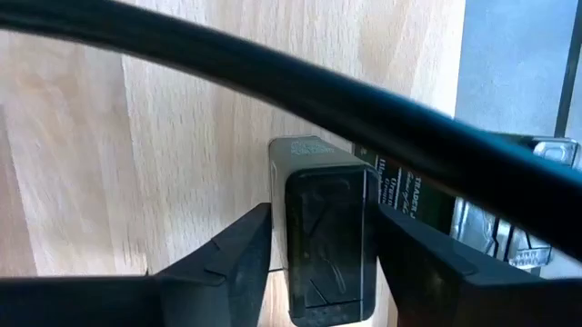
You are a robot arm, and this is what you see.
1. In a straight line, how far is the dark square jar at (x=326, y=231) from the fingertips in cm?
1.4 cm
